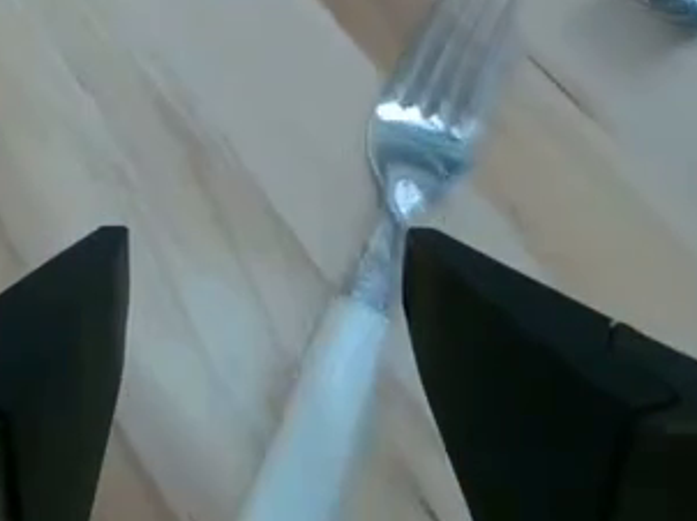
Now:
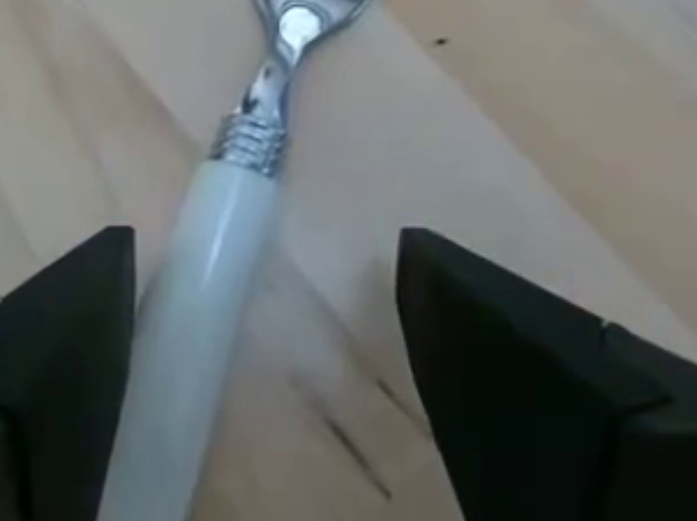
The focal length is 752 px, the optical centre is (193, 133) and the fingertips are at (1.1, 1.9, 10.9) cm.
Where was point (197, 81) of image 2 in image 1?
[328, 231]
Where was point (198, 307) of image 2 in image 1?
[329, 411]
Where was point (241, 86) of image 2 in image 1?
[361, 237]
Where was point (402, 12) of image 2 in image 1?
[486, 188]
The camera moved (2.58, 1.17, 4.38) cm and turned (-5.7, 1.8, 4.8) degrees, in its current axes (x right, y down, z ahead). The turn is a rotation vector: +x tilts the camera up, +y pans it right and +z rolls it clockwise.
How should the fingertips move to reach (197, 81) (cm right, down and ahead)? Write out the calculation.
Match in image 1: (328, 231)
Lens distortion: small
With the camera's turn undone = (328, 231) rotated by (5.7, -1.8, -4.8) degrees = (307, 145)
Disparity in x = 307 - 197 = 110 px
Pixels from centre = 307 - 193 = 114 px
Depth = (focal length * move right - pixels from centre * move ahead) / disparity = (752 * 2.58 - 114 * 4.38) / 110 = (1940.16 - 499.32) / 110 = 1440.84 / 110 = 13.1 cm
Right of the camera = (x - centre x) * depth / focal length = (197 - 193) * 13.1 / 752 = 0.1 cm
Down from the camera = (y - centre y) * depth / focal length = (81 - 133) * 13.1 / 752 = -0.9 cm
Offset = (right, down, depth) - fingertips = (0.1, -0.9, 13.1) - (1.1, 1.9, 10.9) = (-1.0, -2.8, 2.2) cm
Between the fingers? no
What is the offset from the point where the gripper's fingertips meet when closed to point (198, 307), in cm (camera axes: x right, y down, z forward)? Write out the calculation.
Match in image 1: (329, 411)
Lens distortion: small
With the camera's turn undone = (329, 411) rotated by (5.7, -1.8, -4.8) degrees = (320, 317)
Disparity in x = 320 - 198 = 122 px
Pixels from centre = 320 - 193 = 127 px
Depth = (focal length * move right - pixels from centre * move ahead) / disparity = (752 * 2.58 - 127 * 4.38) / 122 = (1940.16 - 556.26) / 122 = 1383.9 / 122 = 11.3 cm
Right of the camera = (x - centre x) * depth / focal length = (198 - 193) * 11.3 / 752 = 0.1 cm
Down from the camera = (y - centre y) * depth / focal length = (307 - 133) * 11.3 / 752 = 2.6 cm
Offset = (right, down, depth) - fingertips = (0.1, 2.6, 11.3) - (1.1, 1.9, 10.9) = (-1.0, 0.7, 0.4) cm
Between the fingers? yes
